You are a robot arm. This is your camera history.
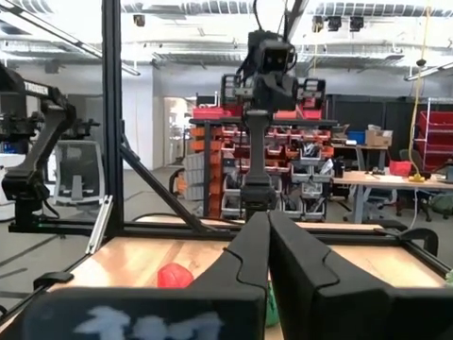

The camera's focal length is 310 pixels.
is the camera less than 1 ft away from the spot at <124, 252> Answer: No
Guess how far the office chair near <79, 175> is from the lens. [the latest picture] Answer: 10.0 ft
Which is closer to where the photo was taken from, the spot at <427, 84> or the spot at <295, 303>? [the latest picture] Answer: The spot at <295, 303>
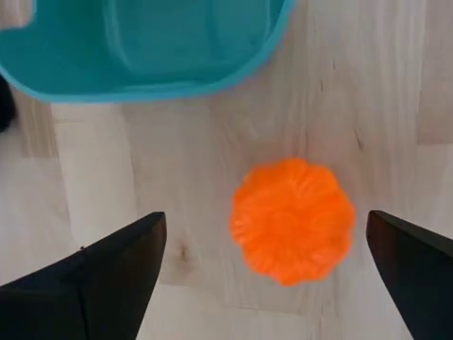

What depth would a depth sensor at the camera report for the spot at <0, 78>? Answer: 0.6 ft
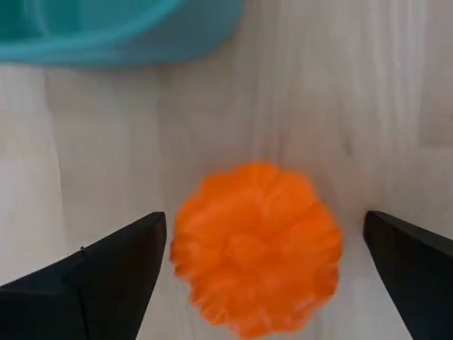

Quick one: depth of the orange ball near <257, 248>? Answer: 0.3 ft
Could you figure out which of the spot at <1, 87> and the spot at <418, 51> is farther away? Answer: The spot at <1, 87>
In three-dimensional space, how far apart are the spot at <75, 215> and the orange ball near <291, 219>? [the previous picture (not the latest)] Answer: 0.4 ft
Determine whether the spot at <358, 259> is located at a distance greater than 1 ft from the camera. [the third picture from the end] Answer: Yes
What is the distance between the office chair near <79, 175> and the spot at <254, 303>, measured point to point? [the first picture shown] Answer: 11.0 ft
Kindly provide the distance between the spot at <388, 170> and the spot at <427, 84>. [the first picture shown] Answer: 8.9 ft
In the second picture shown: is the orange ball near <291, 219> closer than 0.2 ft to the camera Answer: No
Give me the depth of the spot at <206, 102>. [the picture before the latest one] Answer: 0.5 ft
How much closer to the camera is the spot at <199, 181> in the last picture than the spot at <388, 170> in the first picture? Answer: 8.3 ft
